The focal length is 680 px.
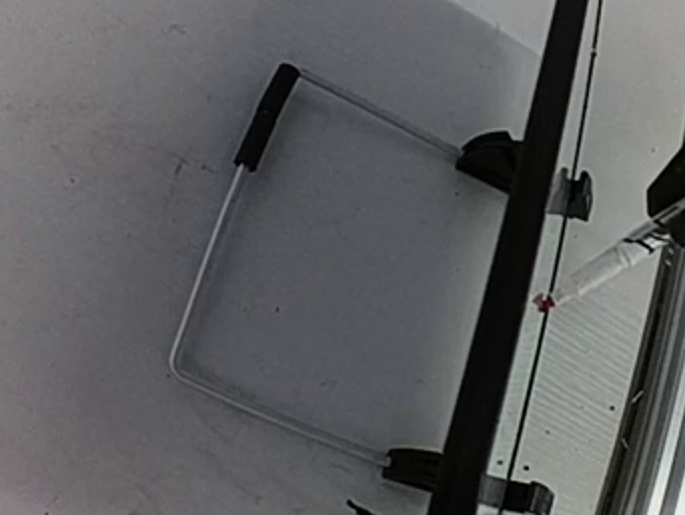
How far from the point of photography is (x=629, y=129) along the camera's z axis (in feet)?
1.294

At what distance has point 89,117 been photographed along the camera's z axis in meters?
0.282

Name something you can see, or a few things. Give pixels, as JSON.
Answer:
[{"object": "wire stand", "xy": [221, 233]}]

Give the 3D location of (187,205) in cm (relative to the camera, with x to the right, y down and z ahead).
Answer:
(-6.6, -2.2, 28.6)

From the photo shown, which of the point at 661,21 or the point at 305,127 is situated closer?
the point at 305,127

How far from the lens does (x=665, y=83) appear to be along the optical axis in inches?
16.66

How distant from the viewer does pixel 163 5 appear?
0.311 m

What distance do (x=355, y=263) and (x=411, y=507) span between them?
10.9 cm

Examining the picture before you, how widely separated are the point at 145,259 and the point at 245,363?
0.192 feet

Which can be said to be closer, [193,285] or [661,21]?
[193,285]

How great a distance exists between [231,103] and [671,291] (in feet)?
0.866

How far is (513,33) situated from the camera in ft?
1.260

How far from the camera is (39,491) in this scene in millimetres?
231

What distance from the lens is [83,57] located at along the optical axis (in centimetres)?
29.0

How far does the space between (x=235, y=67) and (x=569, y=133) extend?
0.633ft

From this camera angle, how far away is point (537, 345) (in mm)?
322

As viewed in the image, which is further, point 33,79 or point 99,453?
point 33,79

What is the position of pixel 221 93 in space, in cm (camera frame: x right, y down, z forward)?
(-5.7, -7.5, 30.7)
